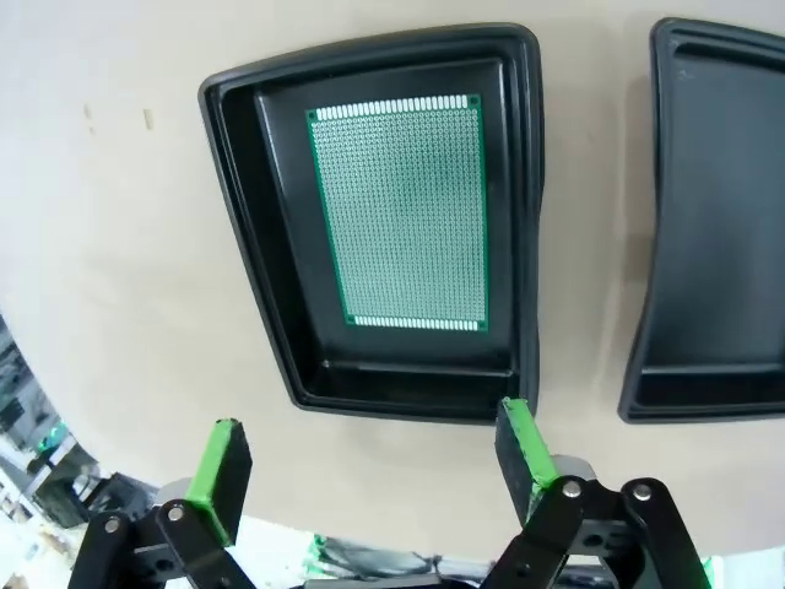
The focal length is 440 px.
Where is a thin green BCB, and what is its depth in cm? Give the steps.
Position in the image: (404, 212)
Endpoints: (325, 222), (486, 212)
Apparent size = √((486 - 325)² + (222 - 212)²) = 161 px
Actual size ≈ 7.9 cm
Depth = focal length · actual size / apparent size = 440 · 7.9 / 161 = 21.6 cm
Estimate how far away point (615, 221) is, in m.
0.182
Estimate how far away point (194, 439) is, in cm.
37.2
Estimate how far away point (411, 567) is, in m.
0.695
